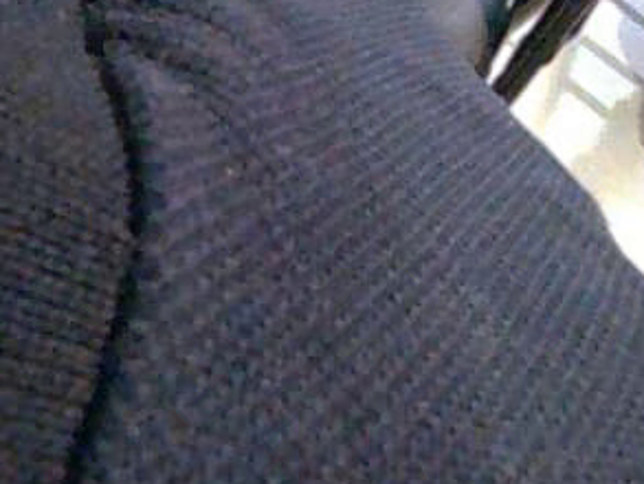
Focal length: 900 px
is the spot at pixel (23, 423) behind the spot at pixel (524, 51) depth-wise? No.
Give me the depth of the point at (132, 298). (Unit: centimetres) It's about 6 centimetres away.
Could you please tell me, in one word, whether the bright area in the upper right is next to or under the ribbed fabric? Next
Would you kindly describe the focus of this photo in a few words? Soft and somewhat blurry
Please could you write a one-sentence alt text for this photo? A close-up of dark, ribbed knit fabric with a bright area in the upper right corner.
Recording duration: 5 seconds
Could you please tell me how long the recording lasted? 5 seconds
